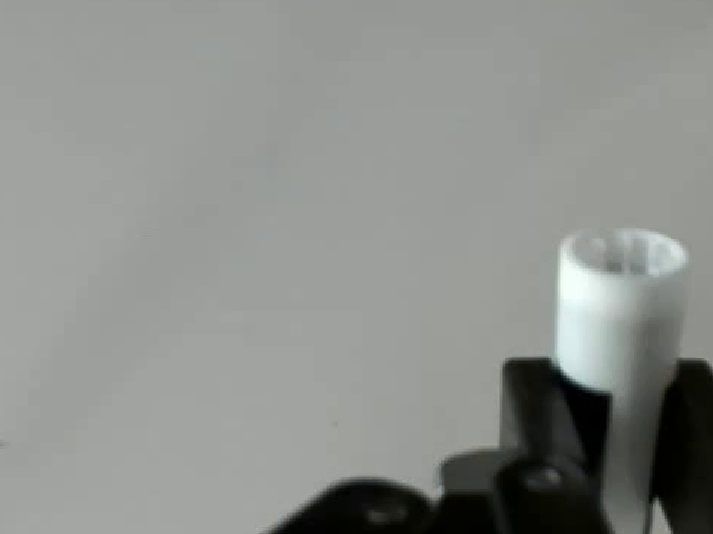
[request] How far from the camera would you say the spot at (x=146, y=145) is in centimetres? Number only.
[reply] 34.2
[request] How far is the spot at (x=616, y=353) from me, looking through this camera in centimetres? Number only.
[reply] 15.6
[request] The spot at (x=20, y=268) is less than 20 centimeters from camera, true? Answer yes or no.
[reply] No
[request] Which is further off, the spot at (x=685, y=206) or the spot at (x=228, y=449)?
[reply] spot at (x=685, y=206)
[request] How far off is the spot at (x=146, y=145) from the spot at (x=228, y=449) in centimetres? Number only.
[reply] 11.4
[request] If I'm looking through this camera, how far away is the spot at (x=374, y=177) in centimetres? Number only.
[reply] 34.0
